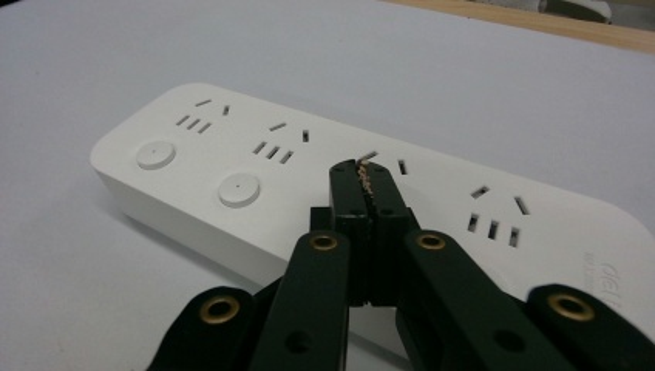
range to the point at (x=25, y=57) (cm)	28.2
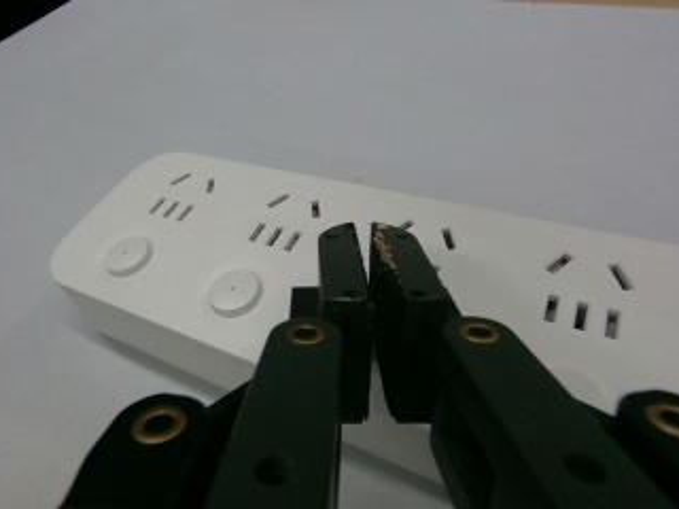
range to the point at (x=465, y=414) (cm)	6.3
